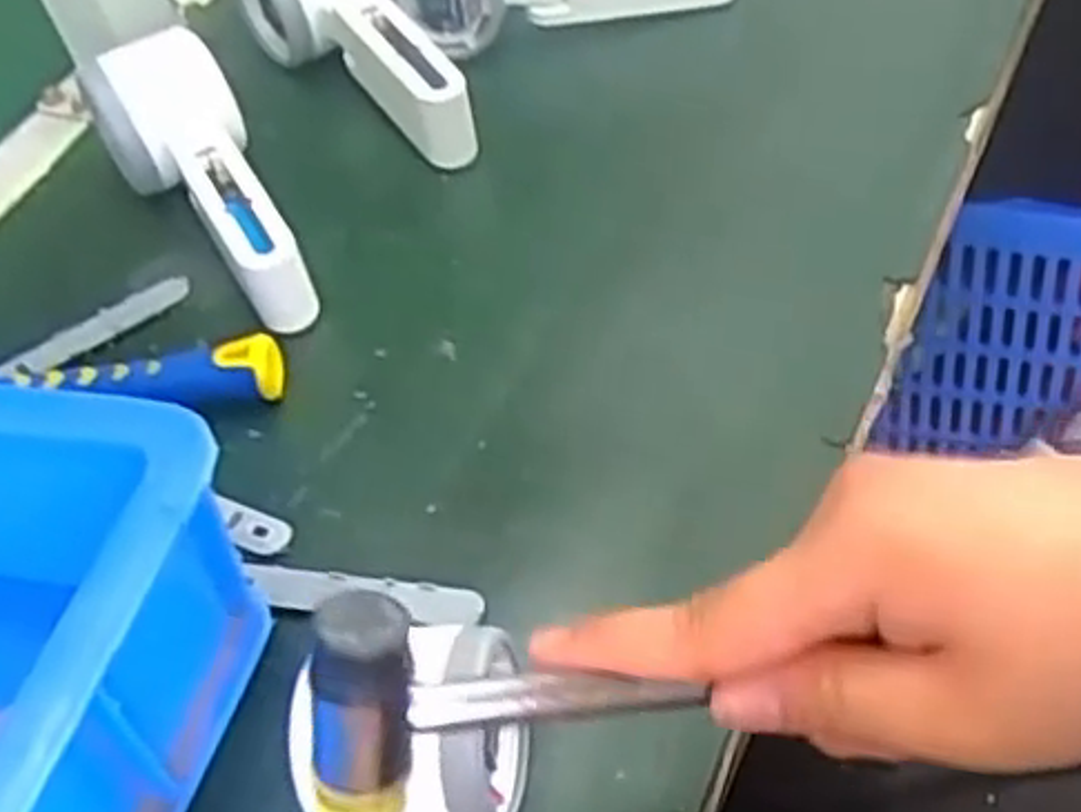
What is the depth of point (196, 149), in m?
0.51
